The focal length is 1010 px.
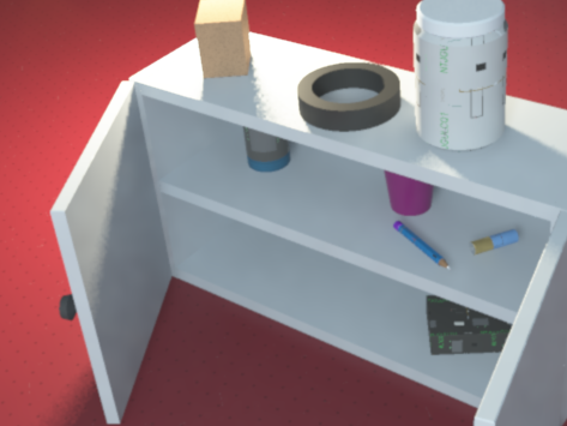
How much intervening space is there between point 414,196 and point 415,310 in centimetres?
16.2

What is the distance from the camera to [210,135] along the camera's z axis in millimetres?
1265

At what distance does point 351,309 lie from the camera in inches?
46.79

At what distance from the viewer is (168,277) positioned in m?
1.280

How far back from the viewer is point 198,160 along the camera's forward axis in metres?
1.241

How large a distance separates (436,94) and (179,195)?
15.59 inches

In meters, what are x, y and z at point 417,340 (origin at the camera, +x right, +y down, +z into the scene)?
(0.151, 0.143, 1.134)

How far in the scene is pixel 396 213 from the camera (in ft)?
3.641

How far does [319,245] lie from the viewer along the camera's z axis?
3.568ft

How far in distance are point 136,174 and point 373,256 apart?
29.3cm

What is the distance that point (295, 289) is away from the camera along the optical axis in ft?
4.028

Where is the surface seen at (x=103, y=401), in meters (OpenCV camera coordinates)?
(-0.190, 0.199, 1.074)

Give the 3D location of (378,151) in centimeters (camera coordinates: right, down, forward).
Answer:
(9.1, -5.9, 96.6)

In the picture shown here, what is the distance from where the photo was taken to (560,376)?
0.943 meters

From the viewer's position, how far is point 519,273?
1.005m
